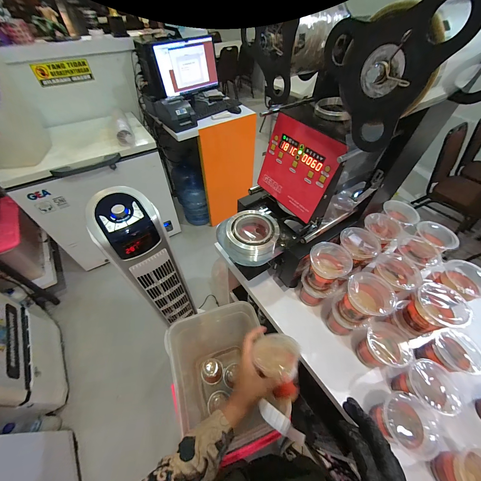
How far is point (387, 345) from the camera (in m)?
0.463
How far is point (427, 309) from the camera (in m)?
0.422
